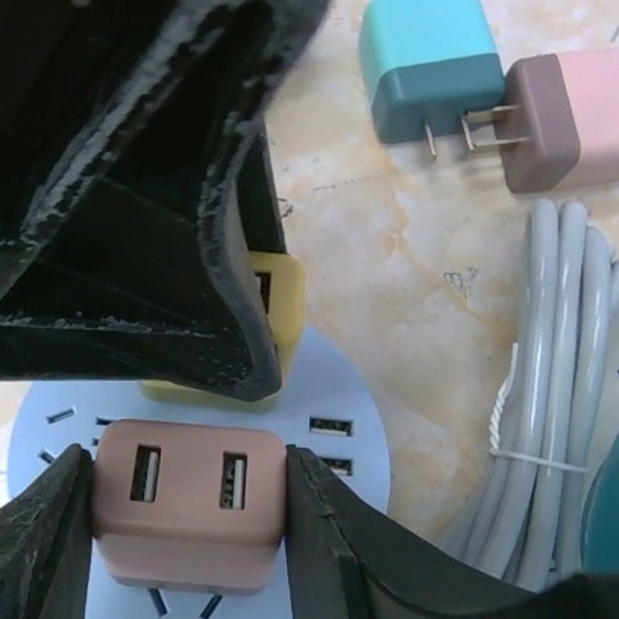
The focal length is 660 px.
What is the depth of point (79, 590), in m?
0.119
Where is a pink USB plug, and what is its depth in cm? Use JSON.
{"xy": [190, 502], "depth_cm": 13.0}
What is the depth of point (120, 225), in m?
0.107
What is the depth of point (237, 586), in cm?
14.1
